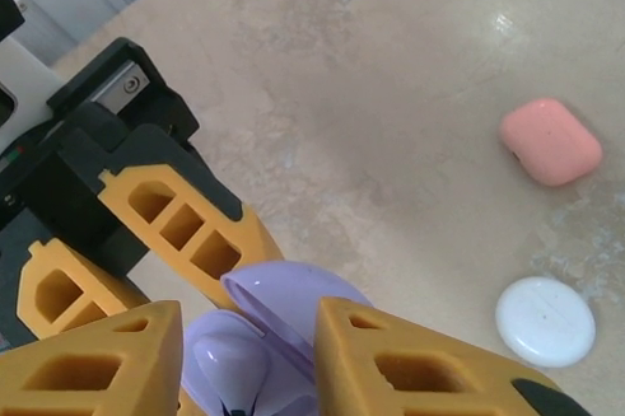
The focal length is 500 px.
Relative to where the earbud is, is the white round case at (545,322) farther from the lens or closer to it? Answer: Farther.
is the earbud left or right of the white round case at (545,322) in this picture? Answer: Left.
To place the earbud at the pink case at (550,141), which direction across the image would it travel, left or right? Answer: Right.
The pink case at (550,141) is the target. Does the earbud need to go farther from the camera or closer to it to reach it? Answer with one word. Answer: Farther.
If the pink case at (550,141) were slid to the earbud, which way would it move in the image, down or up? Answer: Down.
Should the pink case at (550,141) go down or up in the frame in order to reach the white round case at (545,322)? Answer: Down.
